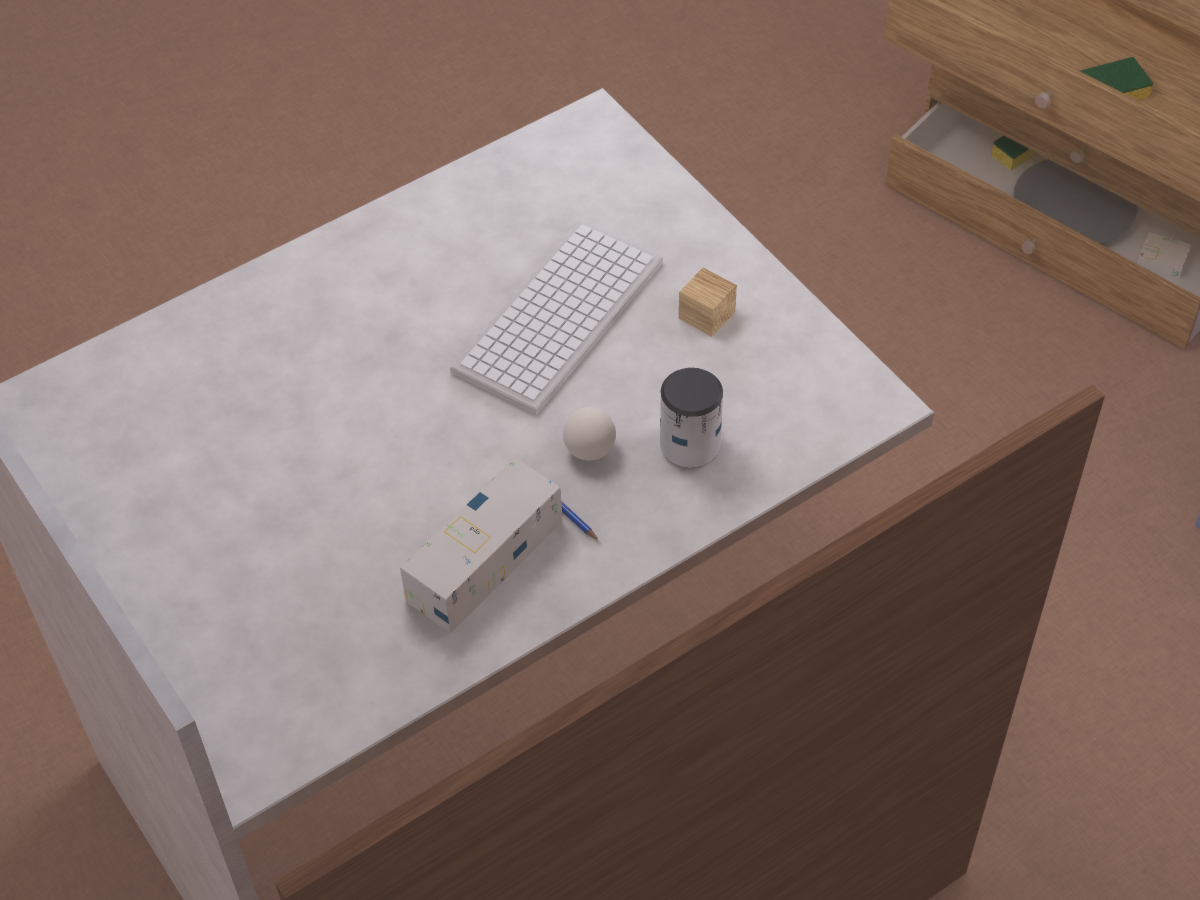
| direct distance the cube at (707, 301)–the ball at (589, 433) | 0.26m. |
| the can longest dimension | 0.12m. |
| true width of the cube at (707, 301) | 0.07m. |
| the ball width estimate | 0.06m. |
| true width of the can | 0.07m. |
